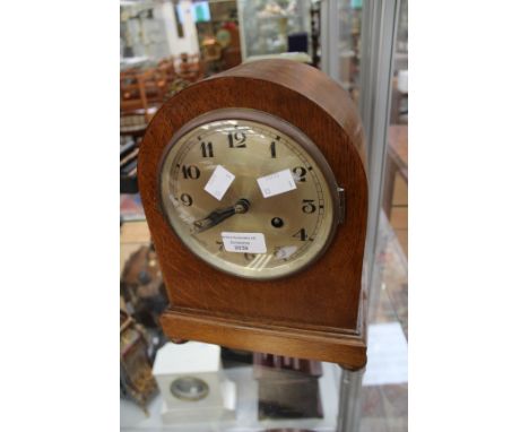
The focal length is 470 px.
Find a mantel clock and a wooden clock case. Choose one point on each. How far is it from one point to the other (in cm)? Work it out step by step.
Mantel clock: pixel (260, 212), depth ~ 42.9 cm
Wooden clock case: pixel (298, 295), depth ~ 46.1 cm
Offset in the image plane ~ 8.9 cm
Depth offset = 46.1 - 42.9 = 3.2 cm
Total distance = sqrt(offset in the image plane**2 + depth offset**2) = sqrt(8.9**2 + 3.2**2) = 9.5 cm
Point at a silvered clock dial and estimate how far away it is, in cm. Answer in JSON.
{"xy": [249, 195], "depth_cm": 42.1}
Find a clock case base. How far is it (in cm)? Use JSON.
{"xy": [267, 336], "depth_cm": 48.7}
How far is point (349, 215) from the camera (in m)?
0.404
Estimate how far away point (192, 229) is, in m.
0.457
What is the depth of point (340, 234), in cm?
41.6
